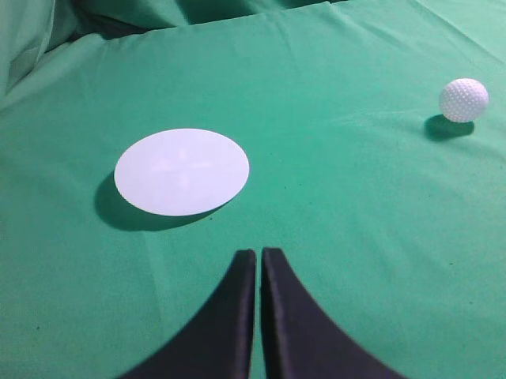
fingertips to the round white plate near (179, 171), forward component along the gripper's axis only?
22.3 centimeters
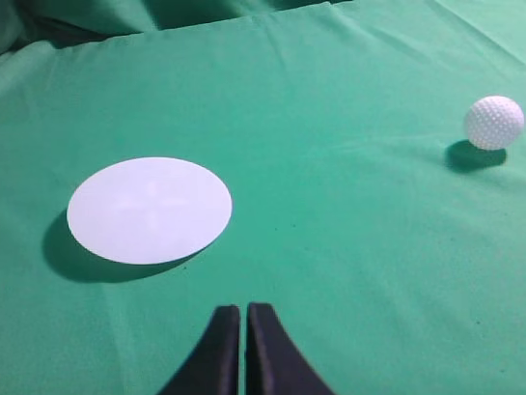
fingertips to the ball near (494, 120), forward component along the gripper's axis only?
23.7 centimeters
